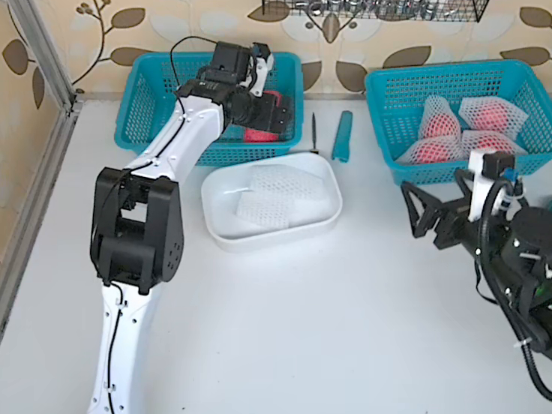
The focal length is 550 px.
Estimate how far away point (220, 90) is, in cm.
78.7
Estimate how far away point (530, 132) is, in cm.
111.5
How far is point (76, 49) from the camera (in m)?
1.171
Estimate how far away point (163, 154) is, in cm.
66.4
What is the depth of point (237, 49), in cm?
83.8
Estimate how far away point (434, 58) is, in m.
1.185
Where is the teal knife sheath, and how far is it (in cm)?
(340, 151), 114.0 cm
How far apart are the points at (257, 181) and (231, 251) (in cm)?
13.6
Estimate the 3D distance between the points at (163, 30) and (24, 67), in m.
0.293
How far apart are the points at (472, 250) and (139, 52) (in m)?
0.794
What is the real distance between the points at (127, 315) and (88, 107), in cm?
71.6
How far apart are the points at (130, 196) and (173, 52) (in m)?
0.329
